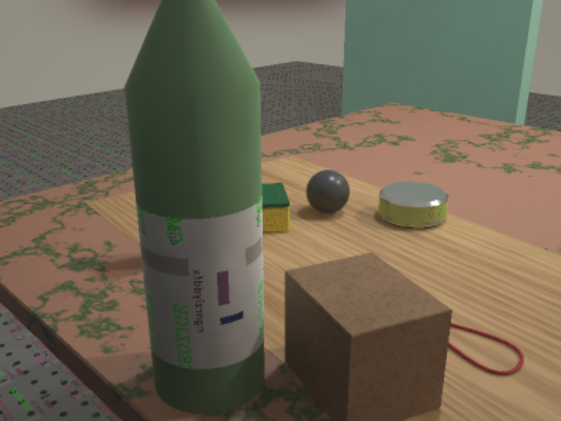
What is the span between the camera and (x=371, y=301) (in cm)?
43.2

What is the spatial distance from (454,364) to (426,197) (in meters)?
0.297

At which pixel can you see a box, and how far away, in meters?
(364, 341), 0.399 meters

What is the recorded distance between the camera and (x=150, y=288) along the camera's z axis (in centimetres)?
42.6

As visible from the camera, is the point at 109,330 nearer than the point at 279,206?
Yes

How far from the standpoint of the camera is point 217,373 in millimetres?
435

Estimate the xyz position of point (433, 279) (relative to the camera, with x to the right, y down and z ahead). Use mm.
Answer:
(157, 71, 641)

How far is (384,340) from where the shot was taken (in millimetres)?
406

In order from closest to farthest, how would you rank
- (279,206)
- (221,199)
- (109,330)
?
1. (221,199)
2. (109,330)
3. (279,206)

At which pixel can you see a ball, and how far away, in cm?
(327, 191), 77.6 cm

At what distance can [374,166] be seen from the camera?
0.998 metres

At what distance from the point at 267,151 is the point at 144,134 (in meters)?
0.705

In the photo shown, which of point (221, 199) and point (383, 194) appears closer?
point (221, 199)

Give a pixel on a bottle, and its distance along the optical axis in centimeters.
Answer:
(199, 196), 38.4 centimeters

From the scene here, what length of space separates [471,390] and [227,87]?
0.295 meters

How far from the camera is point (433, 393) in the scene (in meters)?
0.445

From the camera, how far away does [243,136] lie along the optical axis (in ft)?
1.267

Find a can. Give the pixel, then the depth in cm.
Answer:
(413, 204), 74.8 cm

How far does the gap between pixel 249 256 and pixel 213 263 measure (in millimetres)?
28

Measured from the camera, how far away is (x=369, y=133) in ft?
3.904

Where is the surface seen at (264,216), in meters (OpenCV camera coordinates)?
(-0.019, 0.007, 0.741)
